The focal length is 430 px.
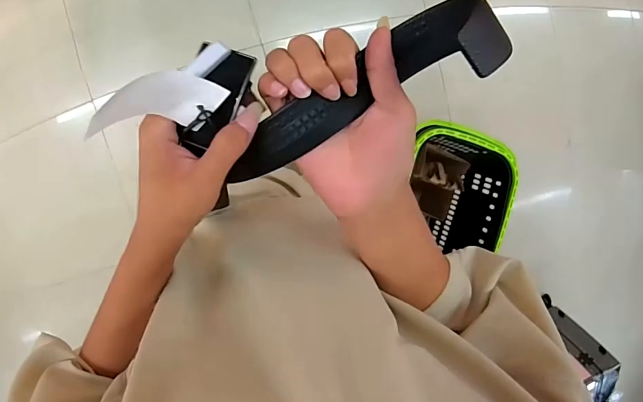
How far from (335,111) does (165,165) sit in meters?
0.118

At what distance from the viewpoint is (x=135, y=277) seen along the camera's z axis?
29.5 cm

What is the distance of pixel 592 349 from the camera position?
1409 mm

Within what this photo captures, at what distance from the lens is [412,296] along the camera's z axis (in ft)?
1.174

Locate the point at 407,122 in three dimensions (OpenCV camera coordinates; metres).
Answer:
(0.058, -0.054, 0.281)

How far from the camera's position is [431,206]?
4.889 feet

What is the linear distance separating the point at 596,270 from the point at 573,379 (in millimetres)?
2335

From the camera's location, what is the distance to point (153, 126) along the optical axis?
0.271 meters

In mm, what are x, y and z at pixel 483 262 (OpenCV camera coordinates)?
(167, 58, 413)

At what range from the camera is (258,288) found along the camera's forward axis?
1.110 feet

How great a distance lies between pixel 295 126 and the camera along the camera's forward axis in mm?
284

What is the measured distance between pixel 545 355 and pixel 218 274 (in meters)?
0.284

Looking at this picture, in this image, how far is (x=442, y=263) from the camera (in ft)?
1.217

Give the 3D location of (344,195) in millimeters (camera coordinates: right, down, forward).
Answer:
(16, -4, 299)

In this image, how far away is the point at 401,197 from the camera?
0.991ft
